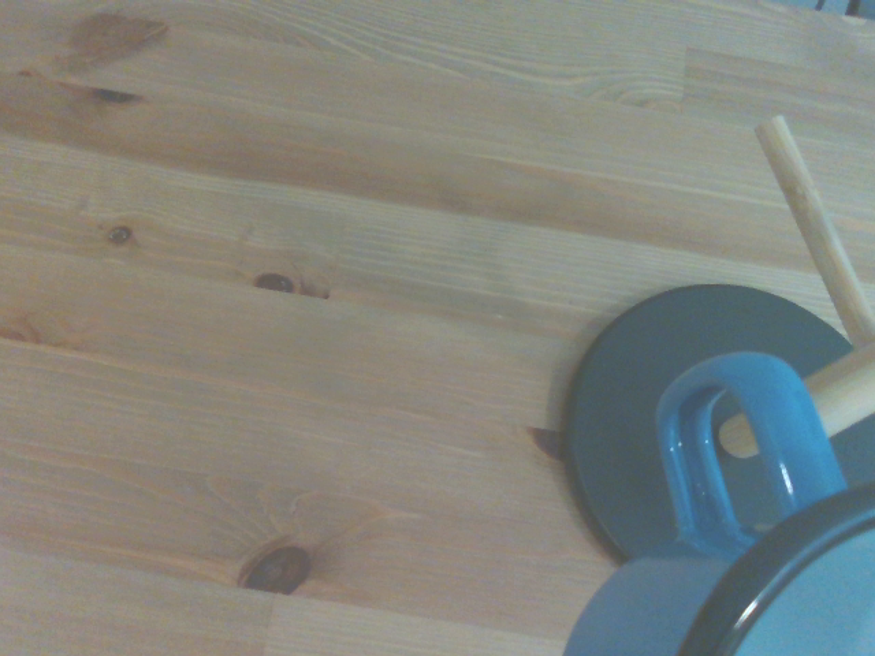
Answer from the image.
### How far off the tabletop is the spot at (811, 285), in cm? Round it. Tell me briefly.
It's 0 cm up.

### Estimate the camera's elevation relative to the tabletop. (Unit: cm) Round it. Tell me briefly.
The camera is at 38 cm.

